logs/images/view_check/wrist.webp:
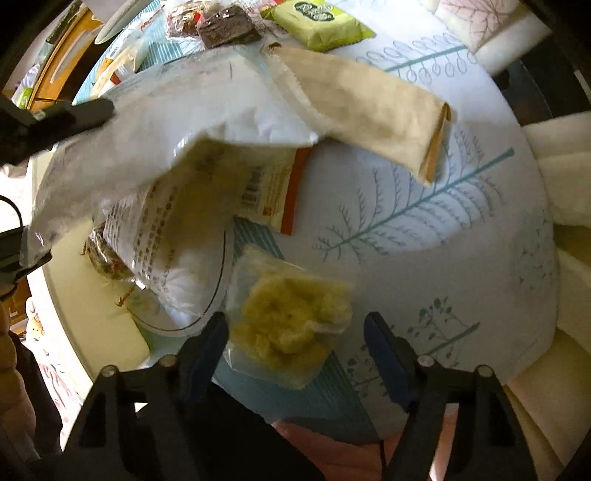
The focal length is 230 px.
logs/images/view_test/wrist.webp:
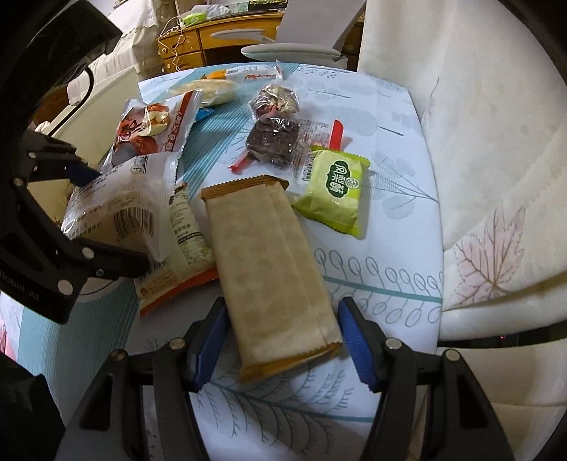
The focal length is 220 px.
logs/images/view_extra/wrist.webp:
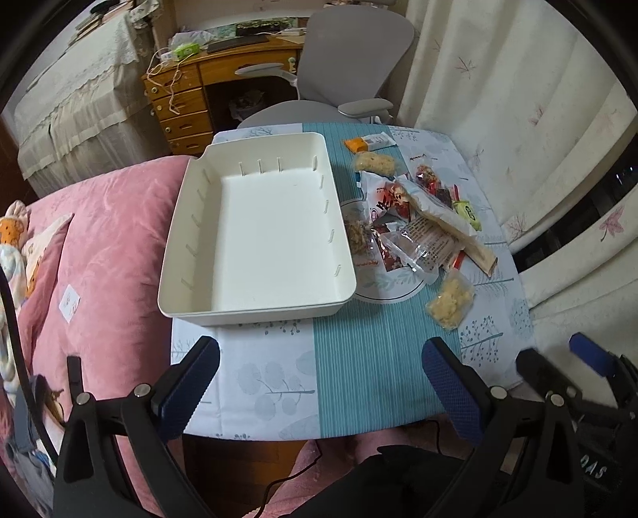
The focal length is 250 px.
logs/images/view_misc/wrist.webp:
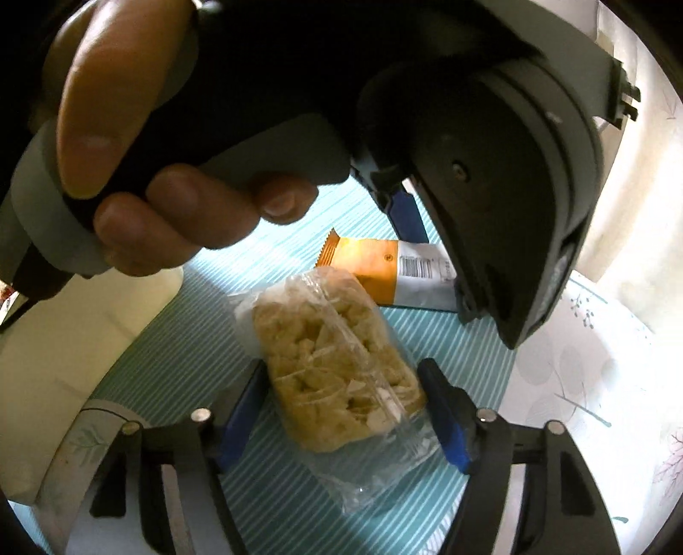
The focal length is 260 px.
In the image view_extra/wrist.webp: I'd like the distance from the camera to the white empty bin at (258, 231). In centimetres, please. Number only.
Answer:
39.7
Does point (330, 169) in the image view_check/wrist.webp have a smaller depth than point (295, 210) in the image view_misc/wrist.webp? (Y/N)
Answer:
N
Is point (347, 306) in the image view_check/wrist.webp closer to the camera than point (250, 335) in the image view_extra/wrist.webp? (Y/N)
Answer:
Y
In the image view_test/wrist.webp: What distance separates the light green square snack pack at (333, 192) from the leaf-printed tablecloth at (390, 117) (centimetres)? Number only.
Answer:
17.4
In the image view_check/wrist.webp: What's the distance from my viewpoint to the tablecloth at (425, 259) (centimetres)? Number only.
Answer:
11.5
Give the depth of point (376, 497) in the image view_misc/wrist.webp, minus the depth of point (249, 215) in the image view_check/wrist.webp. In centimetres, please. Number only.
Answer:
-4.6
